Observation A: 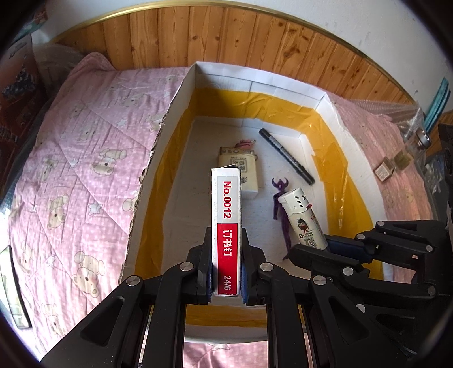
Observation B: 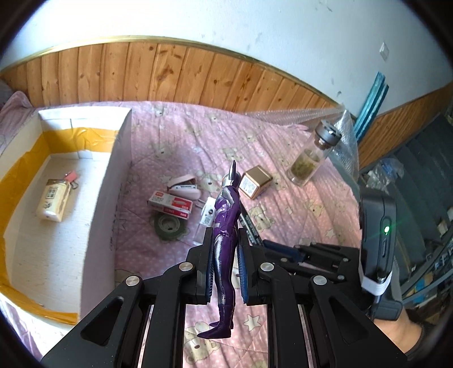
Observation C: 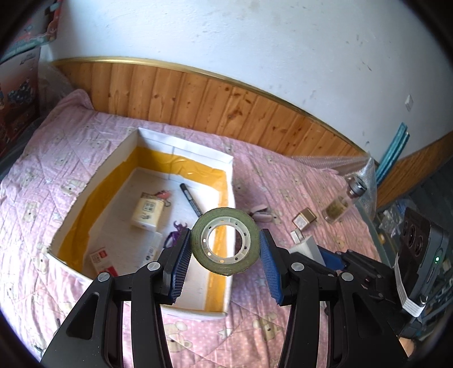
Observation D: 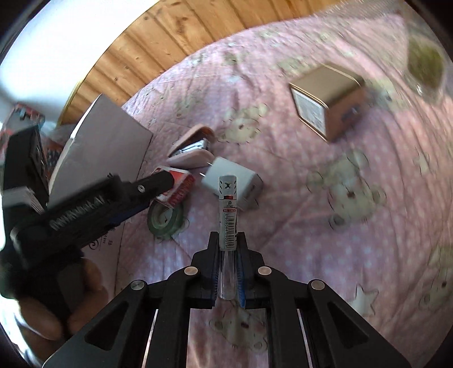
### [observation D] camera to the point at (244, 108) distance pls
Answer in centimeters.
Approximately 18.6 cm

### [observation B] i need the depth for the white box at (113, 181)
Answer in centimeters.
Approximately 18.8 cm

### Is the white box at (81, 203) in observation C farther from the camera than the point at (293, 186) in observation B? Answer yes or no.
No

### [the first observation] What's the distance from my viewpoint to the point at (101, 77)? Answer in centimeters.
Approximately 36.2 cm

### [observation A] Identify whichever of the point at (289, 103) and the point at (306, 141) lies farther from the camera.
The point at (306, 141)

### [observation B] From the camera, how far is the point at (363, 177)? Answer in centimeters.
Approximately 125.5 cm

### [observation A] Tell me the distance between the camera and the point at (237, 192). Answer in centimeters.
Approximately 8.4 cm

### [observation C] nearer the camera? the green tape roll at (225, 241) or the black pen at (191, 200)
The green tape roll

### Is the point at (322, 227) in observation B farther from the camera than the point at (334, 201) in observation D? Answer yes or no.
Yes

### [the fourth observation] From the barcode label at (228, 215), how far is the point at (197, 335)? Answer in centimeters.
Approximately 11.7 cm

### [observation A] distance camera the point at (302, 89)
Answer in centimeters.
Approximately 23.0 cm

